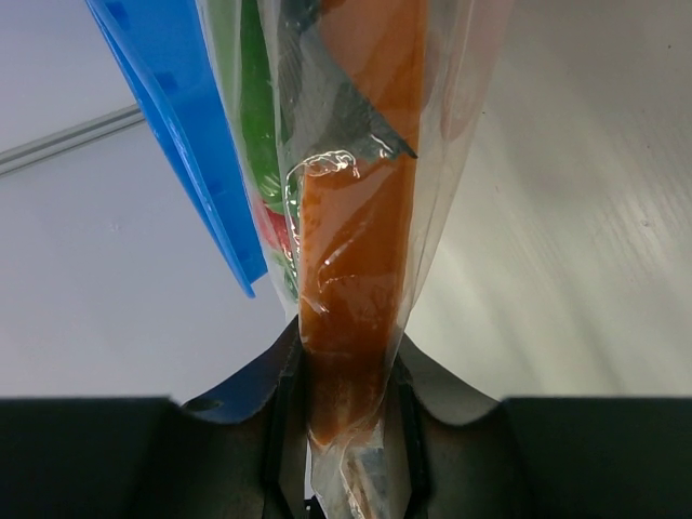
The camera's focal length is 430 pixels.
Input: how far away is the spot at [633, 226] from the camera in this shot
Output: 6.5 in
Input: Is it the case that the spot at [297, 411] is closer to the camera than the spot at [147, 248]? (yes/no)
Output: Yes
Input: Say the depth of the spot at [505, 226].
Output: 9.1 in
